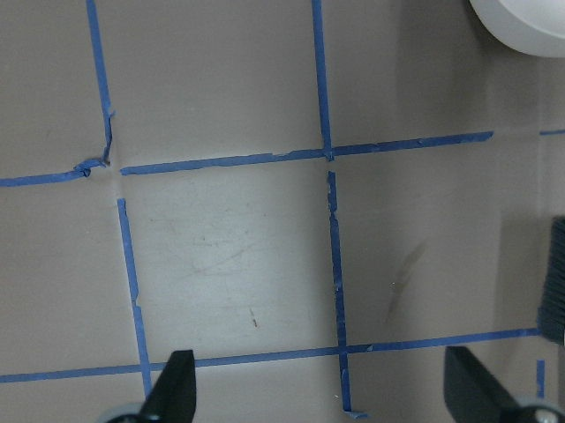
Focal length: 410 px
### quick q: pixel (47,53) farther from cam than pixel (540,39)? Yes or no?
yes

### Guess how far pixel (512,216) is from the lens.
Looks like 47.1 centimetres.

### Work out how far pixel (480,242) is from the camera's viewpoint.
About 47.5 centimetres.

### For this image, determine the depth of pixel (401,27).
Close to 44.0 centimetres.

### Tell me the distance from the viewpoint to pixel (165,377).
It's roughly 12.5 centimetres from the lens.

